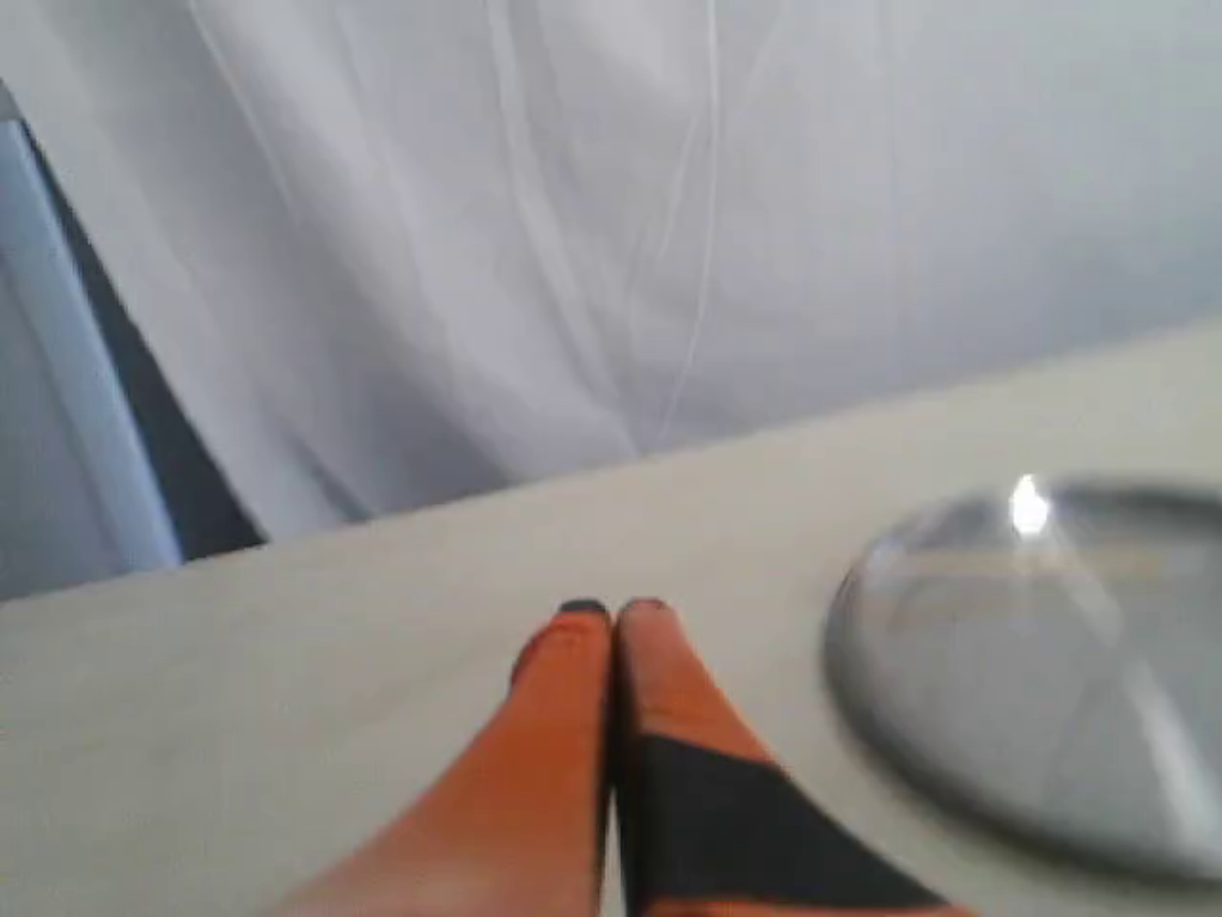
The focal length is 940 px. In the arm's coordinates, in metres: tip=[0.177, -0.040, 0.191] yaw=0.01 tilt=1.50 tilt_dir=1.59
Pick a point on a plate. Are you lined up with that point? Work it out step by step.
Plate: at (1030, 707)
Going straight down, the gripper lands: below the picture
Gap right in the picture ≈ 0.146 m
Gap up in the picture ≈ 0.221 m
Picture right, in the arm's axes = (cos(yaw), sin(yaw)) = (cos(0.01), sin(0.01)) = (1.000, 0.010)
Picture up, in the arm's axes = (-sin(yaw), cos(yaw)) = (-0.010, 1.000)
Move = gap right * picture right + gap up * picture up = 0.146 * (1.000, 0.010) + 0.221 * (-0.010, 1.000) = (0.144, 0.222) m
New position = tip + move = (0.177, -0.040) + (0.144, 0.222) = (0.321, 0.182) m
Distance to move = sqrt(0.144^2 + 0.222^2) = 0.265 m
Lined up (within 0.02 m)? 0.265 >= 0.02, so no
